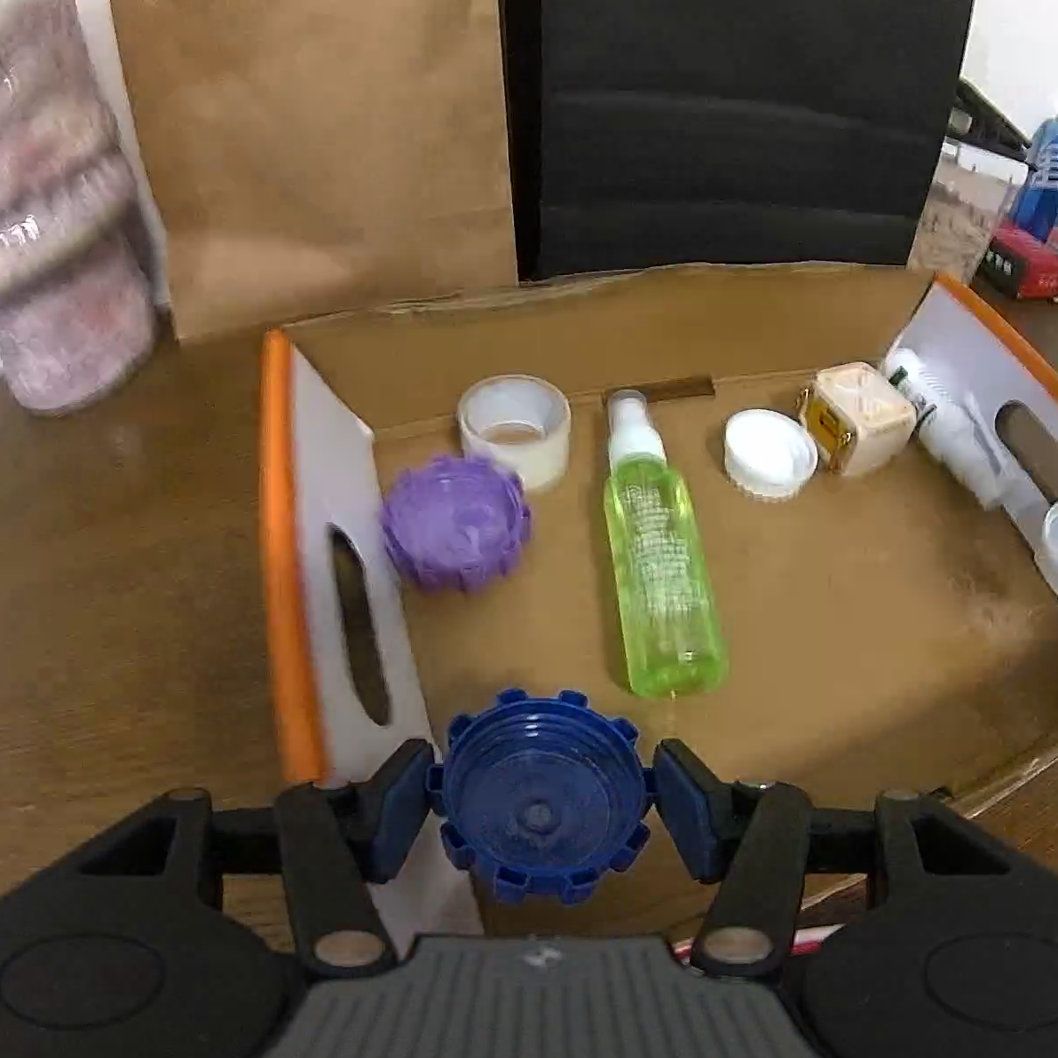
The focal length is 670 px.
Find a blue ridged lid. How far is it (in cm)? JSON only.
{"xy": [545, 794], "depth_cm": 14.8}
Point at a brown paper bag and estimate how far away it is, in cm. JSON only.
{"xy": [319, 151], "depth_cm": 27.4}
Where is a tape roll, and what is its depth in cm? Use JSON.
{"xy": [514, 430], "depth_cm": 26.2}
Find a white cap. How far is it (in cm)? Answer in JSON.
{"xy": [770, 453], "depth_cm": 26.4}
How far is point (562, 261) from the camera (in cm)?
32.9
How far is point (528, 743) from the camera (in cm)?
15.4
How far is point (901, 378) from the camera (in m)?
0.29
